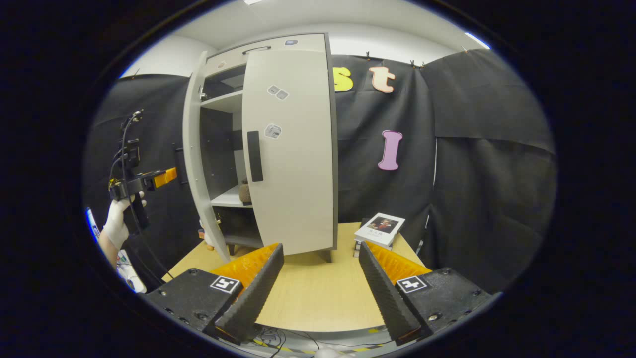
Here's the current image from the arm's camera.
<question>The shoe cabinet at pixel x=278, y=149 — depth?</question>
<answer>From where the picture was taken, the shoe cabinet at pixel x=278, y=149 is about 16.3 in away.</answer>
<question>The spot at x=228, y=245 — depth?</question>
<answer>From where the picture was taken, the spot at x=228, y=245 is about 24.0 in away.</answer>
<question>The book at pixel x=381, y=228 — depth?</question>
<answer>From where the picture was taken, the book at pixel x=381, y=228 is about 27.1 in away.</answer>
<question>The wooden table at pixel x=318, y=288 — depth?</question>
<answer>From where the picture was taken, the wooden table at pixel x=318, y=288 is about 18.1 in away.</answer>
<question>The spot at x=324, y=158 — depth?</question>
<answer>From where the picture was taken, the spot at x=324, y=158 is about 18.3 in away.</answer>
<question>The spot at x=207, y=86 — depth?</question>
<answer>From where the picture was taken, the spot at x=207, y=86 is about 16.5 in away.</answer>
